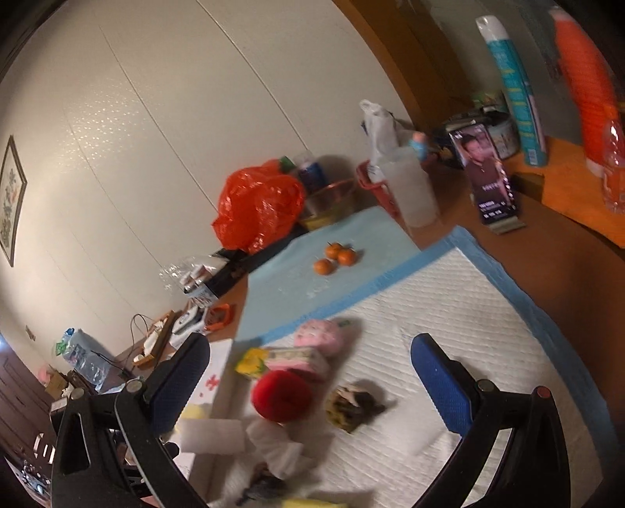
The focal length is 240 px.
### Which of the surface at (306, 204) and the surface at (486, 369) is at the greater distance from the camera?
the surface at (306, 204)

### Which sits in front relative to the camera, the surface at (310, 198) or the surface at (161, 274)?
the surface at (310, 198)

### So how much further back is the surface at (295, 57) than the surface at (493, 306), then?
349 millimetres

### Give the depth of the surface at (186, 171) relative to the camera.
738 millimetres

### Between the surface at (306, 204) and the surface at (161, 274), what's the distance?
654 millimetres

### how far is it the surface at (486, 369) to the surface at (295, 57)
902 millimetres

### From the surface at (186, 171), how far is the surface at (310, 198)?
466 millimetres

